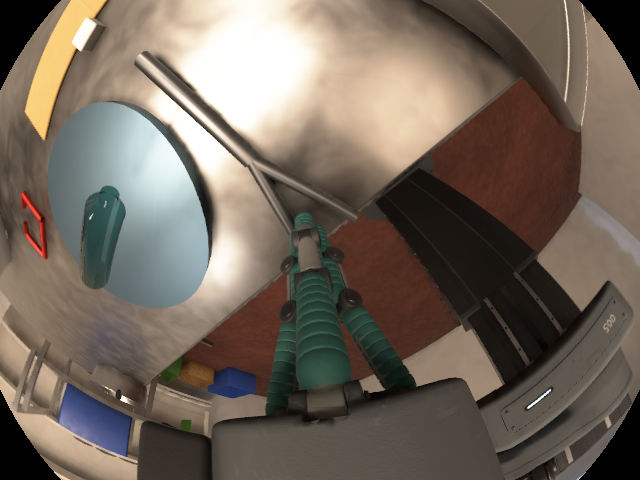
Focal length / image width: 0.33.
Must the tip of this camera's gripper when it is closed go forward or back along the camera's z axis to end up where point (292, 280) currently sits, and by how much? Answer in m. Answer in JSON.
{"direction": "back", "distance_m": 0.040}

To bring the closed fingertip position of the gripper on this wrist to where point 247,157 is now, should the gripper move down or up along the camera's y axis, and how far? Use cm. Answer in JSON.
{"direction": "up", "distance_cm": 5.7}

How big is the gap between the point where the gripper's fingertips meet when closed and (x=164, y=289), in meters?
0.190

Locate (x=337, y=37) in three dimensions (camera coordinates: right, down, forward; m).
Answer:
(0.013, -0.155, 0.110)

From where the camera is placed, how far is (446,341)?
2464 mm

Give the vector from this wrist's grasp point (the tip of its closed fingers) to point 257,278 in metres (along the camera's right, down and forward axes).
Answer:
(-0.060, 0.048, 0.056)

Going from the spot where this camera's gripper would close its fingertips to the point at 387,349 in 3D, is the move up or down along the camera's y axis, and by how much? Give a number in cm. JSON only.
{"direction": "down", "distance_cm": 5.9}

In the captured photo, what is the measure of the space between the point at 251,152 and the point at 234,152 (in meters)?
0.013

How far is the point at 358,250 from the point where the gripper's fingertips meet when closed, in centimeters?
121.0

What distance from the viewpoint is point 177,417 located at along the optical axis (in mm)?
1659

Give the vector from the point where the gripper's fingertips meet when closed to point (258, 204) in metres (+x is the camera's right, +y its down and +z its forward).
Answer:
(-0.044, -0.028, 0.007)

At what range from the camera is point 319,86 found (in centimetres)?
13.3

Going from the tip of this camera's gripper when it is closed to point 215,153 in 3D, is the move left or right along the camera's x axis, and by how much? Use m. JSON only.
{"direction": "left", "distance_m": 0.075}

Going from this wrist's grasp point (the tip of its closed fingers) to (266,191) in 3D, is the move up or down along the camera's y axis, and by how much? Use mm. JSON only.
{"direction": "up", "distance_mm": 35}

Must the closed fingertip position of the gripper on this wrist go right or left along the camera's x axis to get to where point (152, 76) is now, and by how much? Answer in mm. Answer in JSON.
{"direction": "left", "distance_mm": 114}

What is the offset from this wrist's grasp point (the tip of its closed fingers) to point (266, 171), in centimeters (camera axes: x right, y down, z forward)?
(-3.1, -4.9, -2.1)

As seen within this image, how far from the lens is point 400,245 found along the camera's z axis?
1.386 metres

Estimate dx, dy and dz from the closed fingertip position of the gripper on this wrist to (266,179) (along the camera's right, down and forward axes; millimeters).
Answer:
(-32, -44, -16)

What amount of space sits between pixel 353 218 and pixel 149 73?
0.216 metres
